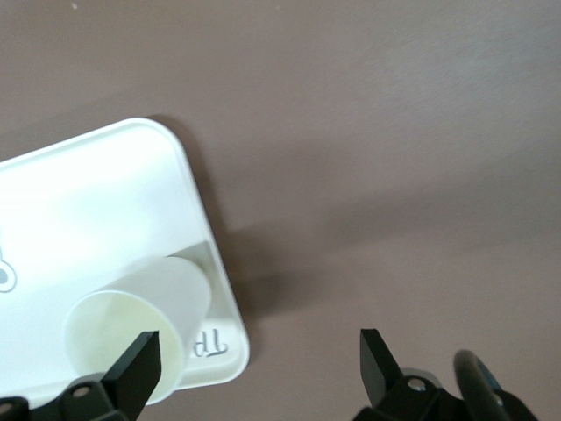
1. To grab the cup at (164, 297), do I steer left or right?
left
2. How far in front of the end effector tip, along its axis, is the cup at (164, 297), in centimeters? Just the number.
4.9
